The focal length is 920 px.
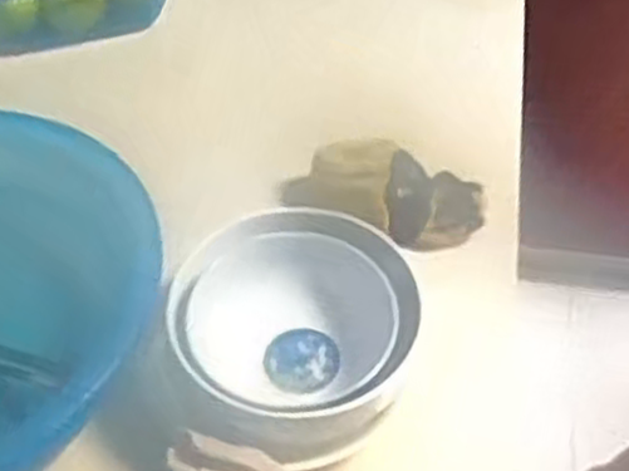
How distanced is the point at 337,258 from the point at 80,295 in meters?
0.17

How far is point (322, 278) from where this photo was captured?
1.887 feet

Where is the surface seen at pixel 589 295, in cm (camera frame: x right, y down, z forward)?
(48.7, 10.6, 166.3)

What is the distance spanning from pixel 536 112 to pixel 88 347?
3.134ft

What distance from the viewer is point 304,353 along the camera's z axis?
577 millimetres

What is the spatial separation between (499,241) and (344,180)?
0.97m

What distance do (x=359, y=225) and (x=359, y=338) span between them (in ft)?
0.25

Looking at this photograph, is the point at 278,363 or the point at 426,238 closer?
the point at 278,363

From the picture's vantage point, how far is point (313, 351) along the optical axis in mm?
578

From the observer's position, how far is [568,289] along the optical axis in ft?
5.48

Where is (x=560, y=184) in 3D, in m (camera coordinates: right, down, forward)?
(0.392, -0.082, 1.484)

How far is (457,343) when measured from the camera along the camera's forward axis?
1707mm

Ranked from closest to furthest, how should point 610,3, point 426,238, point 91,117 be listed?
point 426,238 → point 91,117 → point 610,3

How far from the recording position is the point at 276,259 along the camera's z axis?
57.9 cm

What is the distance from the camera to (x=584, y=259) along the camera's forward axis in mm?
1608

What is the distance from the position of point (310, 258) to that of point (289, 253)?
0.045 ft

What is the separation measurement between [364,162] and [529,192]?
36.42 inches

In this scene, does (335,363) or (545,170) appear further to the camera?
(545,170)

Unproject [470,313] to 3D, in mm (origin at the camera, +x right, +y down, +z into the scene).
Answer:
(283, 141, 1697)

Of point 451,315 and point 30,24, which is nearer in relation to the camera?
point 30,24

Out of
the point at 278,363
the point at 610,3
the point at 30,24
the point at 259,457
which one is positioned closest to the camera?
the point at 259,457

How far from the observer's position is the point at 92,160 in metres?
0.62

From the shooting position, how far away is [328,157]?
69.4 cm
